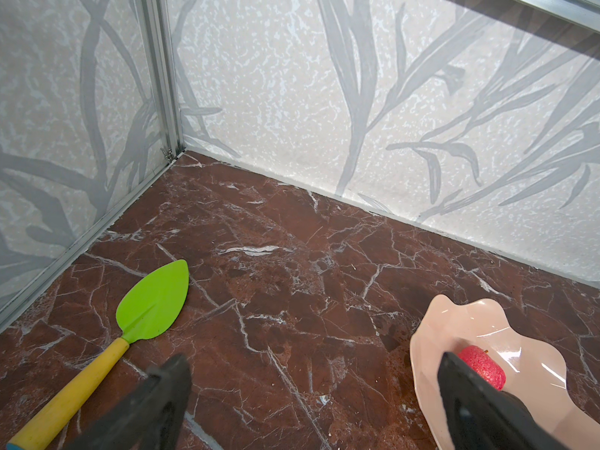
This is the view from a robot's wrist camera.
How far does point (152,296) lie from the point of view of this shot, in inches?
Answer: 13.5in
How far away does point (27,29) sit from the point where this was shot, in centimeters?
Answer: 29.7cm
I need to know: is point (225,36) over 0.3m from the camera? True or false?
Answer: true
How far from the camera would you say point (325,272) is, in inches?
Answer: 17.0in
